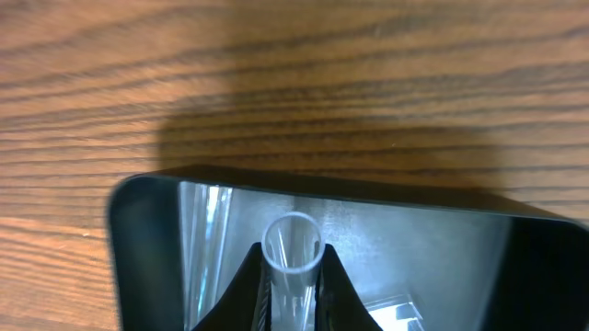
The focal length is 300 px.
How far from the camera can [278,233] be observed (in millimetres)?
159

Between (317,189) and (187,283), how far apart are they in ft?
0.316

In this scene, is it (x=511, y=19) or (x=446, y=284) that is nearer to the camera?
(x=511, y=19)

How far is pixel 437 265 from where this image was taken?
15.2 centimetres

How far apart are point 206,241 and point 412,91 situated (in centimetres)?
12.9

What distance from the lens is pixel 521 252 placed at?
13.8 cm

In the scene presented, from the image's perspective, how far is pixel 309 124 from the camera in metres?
0.145

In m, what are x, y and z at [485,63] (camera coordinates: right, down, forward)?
(0.084, -0.046, 0.131)

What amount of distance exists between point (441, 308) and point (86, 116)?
21.6 centimetres

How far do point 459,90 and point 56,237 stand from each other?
0.782 ft

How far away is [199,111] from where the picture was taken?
15.2 centimetres

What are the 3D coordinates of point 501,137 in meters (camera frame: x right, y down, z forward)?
(0.094, -0.014, 0.136)

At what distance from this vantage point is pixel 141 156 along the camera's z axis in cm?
16.2

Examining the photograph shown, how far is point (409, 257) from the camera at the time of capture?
154 millimetres

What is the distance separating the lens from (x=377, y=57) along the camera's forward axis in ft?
0.441

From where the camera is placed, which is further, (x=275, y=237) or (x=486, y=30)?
(x=275, y=237)

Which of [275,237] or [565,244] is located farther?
[275,237]
